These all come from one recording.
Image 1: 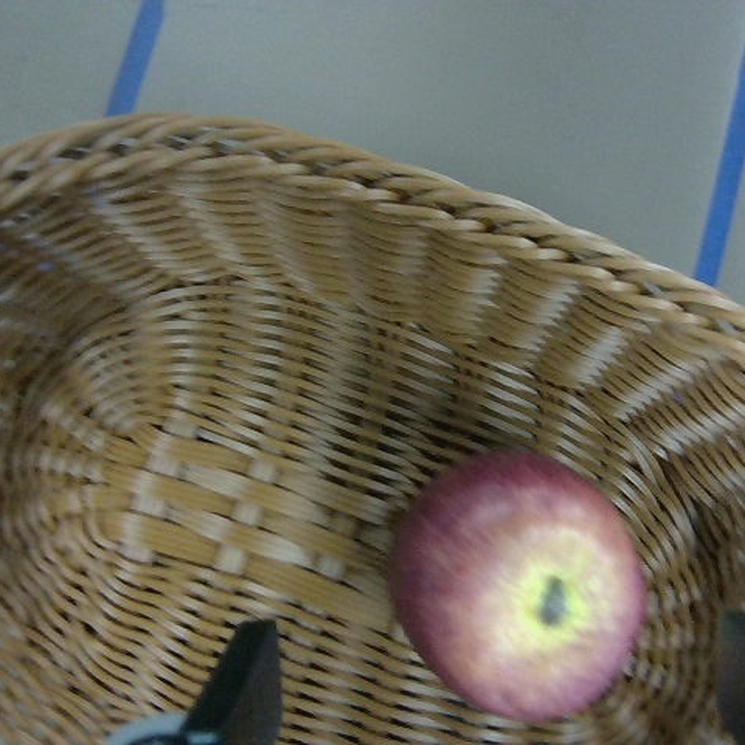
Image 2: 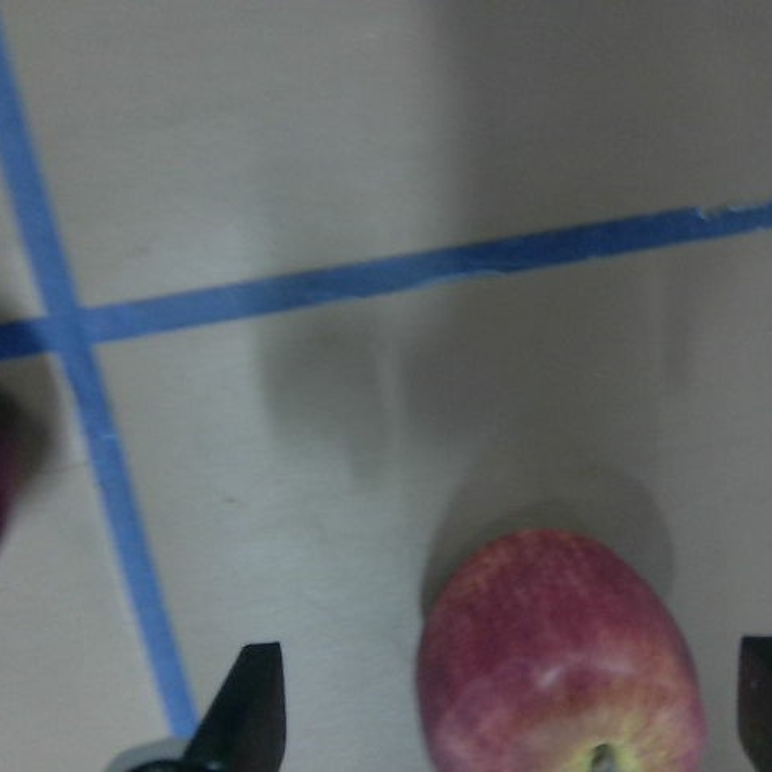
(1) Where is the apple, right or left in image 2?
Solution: Right.
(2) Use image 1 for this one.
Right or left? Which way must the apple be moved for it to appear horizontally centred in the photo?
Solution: Left.
